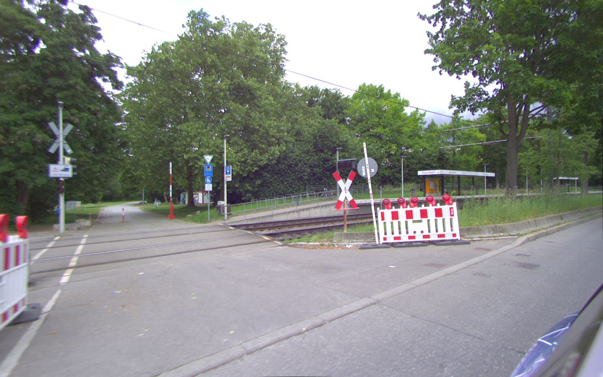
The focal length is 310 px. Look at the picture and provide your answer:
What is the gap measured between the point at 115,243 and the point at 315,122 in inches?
963

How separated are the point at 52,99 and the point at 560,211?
84.2 feet

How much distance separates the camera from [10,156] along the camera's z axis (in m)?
16.9

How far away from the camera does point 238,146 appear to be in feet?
89.0

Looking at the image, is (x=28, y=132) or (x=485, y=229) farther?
(x=28, y=132)

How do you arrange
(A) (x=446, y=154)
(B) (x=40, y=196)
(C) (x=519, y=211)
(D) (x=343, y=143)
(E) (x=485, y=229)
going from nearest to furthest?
(E) (x=485, y=229), (C) (x=519, y=211), (B) (x=40, y=196), (D) (x=343, y=143), (A) (x=446, y=154)

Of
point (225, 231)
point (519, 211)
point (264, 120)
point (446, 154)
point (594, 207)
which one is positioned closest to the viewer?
point (519, 211)

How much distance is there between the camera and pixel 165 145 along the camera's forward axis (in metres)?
28.2

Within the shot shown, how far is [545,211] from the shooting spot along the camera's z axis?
38.1 ft

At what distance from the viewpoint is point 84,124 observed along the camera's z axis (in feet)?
66.5

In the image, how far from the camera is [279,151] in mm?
26928

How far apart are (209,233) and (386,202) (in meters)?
18.4

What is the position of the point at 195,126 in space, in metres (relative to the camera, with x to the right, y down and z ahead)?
(-8.50, -4.69, 25.90)

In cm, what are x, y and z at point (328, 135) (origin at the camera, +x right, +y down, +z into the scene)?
(302, -461, 3017)

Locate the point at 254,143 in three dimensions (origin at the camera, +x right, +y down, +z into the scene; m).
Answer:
(-4.23, -3.92, 30.86)

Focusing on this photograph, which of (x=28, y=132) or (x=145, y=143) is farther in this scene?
(x=145, y=143)

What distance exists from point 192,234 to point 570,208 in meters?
16.7

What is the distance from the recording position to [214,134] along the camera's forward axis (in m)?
27.6

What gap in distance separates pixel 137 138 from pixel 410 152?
110 ft

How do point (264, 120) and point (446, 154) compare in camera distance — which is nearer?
point (264, 120)

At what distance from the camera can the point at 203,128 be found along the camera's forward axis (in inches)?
1036

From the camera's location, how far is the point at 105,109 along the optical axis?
19513mm

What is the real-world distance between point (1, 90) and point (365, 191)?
28676 millimetres
